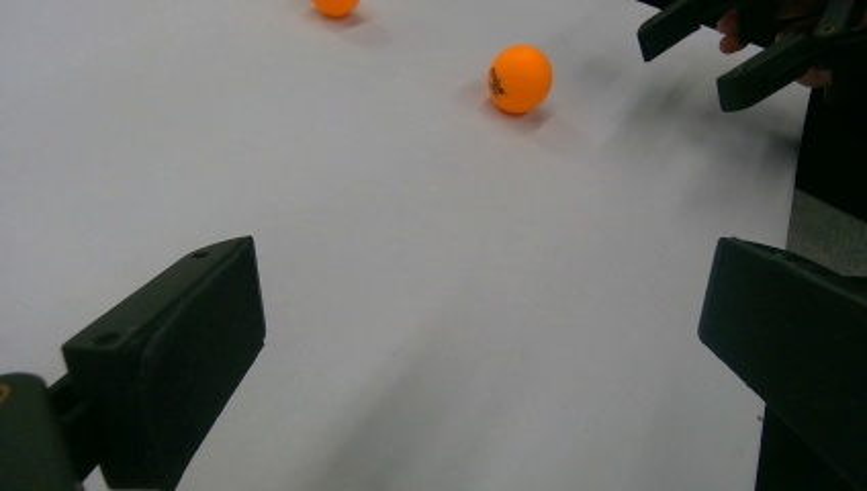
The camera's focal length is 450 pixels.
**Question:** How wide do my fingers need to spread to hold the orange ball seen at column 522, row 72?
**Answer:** approx. 37 mm

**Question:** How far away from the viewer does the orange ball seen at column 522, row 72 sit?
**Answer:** approx. 262 mm

